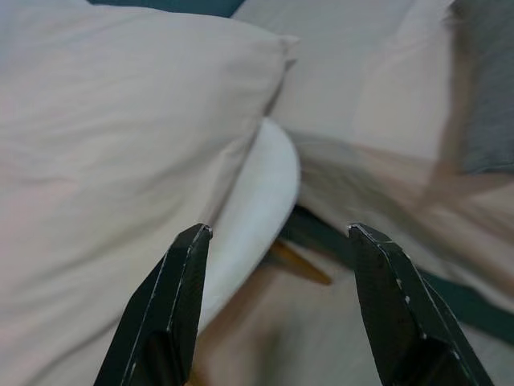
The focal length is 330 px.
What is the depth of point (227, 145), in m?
0.393
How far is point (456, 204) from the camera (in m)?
0.355
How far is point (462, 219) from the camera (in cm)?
36.4
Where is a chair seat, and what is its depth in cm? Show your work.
Position in the image: (257, 201)
Edges: (218, 219), (271, 244)
Apparent span = sqrt((271 - 218)^2 + (244 - 219)^2) = 59 px
Physical span ≈ 7.2 cm
Depth = focal length * physical span / apparent span = 330 * 7.2 / 59 = 40.3 cm
